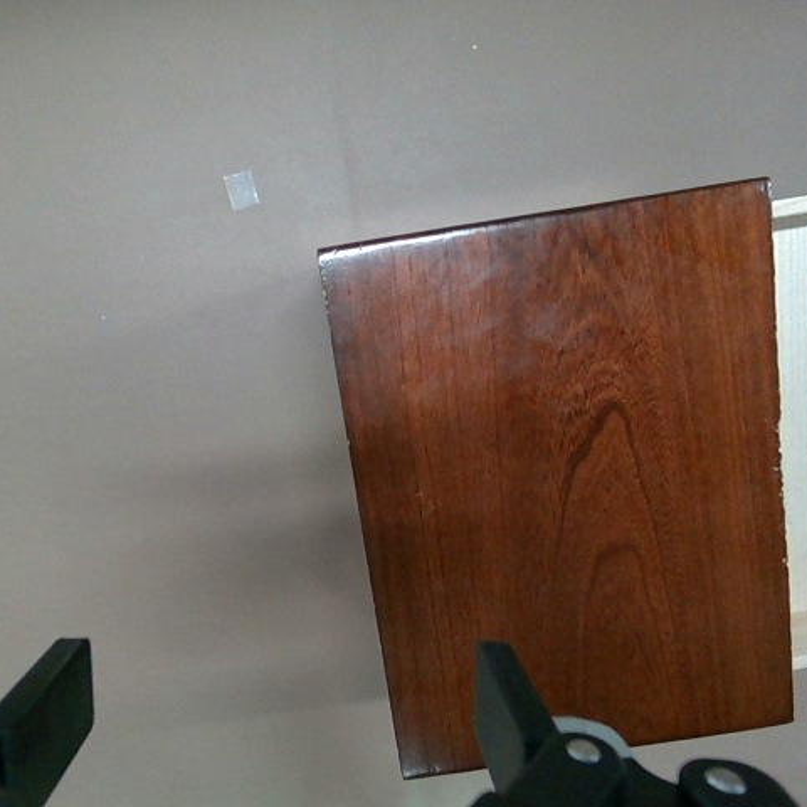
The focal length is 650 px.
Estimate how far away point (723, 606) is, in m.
0.401
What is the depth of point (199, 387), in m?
0.591
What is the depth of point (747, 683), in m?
0.411
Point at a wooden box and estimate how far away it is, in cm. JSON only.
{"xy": [567, 469], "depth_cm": 38.6}
